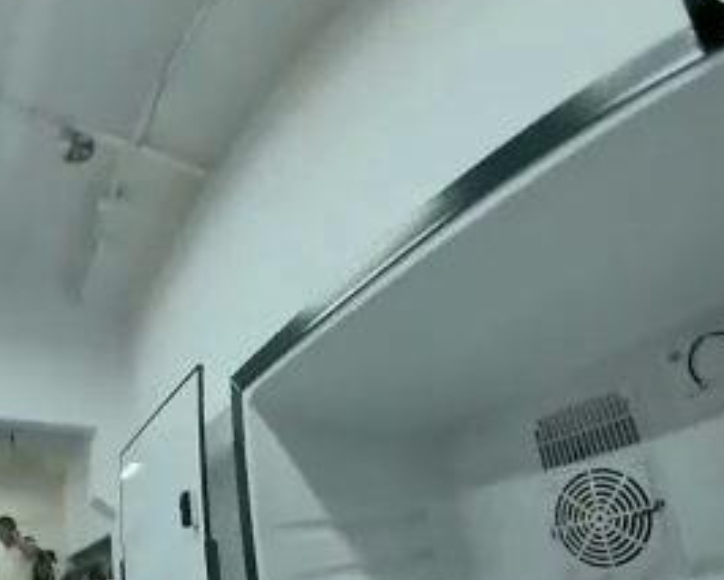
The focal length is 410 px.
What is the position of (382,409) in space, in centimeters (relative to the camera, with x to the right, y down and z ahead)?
(1.7, 9.9, 33.7)

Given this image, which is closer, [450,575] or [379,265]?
[379,265]

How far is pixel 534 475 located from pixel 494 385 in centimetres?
9.0

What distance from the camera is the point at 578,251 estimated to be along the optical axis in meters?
0.202

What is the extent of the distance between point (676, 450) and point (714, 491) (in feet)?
0.135

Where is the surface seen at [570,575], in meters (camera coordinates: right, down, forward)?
(0.171, 0.219, 0.249)

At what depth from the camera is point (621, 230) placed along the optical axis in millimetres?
189

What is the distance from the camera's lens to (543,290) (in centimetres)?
22.6

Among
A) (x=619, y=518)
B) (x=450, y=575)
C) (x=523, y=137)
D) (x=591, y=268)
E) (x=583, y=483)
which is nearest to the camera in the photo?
(x=523, y=137)

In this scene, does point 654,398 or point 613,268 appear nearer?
point 613,268

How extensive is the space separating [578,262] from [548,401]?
0.171 meters

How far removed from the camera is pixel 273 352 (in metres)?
0.289

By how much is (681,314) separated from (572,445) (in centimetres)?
13.5

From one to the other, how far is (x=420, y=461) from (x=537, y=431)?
0.414ft

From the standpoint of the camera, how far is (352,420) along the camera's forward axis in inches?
13.62

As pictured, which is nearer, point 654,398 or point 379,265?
point 379,265

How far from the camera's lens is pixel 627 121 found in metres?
0.147

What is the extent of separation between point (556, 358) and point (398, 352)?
12.7cm

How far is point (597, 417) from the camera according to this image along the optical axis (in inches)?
11.49

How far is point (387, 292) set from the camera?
0.223 m

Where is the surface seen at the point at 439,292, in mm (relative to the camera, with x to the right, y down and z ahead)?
(42, 1, 225)

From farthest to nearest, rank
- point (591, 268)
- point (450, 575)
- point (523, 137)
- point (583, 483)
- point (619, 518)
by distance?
point (450, 575), point (583, 483), point (619, 518), point (591, 268), point (523, 137)

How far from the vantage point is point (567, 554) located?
260mm
